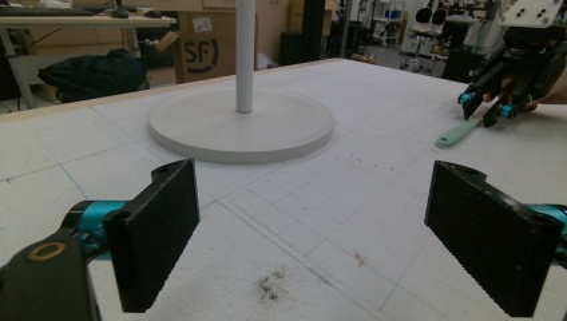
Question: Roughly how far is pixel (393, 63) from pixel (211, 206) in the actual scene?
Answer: ~370.6 centimetres

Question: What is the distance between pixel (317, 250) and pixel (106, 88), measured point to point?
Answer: 109.1 centimetres

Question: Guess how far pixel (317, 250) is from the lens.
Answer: About 16.9 centimetres.

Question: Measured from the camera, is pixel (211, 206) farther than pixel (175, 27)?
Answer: nope

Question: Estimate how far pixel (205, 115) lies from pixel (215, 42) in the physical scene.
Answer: Just about 168.5 centimetres.

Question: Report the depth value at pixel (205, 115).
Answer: 32.6 centimetres, roughly.

